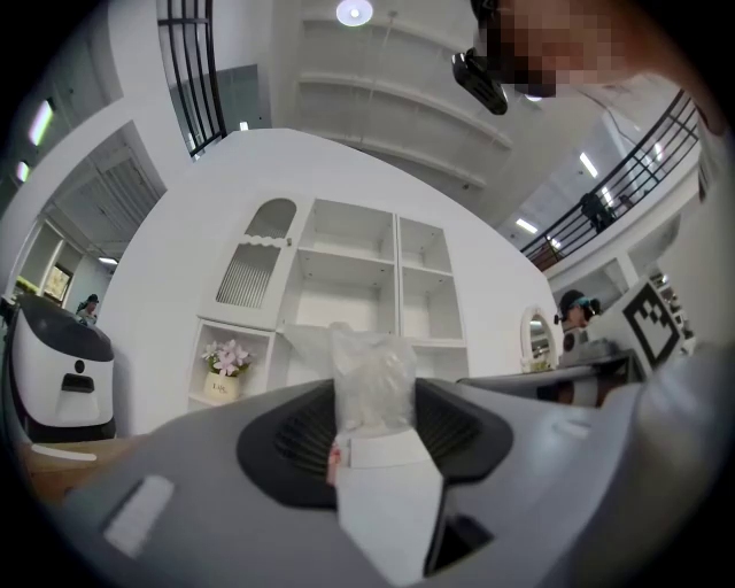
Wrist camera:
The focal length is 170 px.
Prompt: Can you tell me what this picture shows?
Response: A fisheye view of a bright indoor space with a white shelf unit against a white wall, a pot of flowers, a crinkly translucent plastic item near the gripper, and a person's pixelated face at the top right.

Prompt: The point at <379, 203> further away than the point near <370, 385>?
Response: Yes

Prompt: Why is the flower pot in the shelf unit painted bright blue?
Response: The flower pot isn't bright blue; it's a pale cream colour.

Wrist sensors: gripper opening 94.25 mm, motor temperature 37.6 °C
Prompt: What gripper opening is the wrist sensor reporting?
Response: The gripper opening is reported as 94.25 mm.

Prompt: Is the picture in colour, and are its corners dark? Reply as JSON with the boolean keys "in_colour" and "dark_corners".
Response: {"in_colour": true, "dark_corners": true}

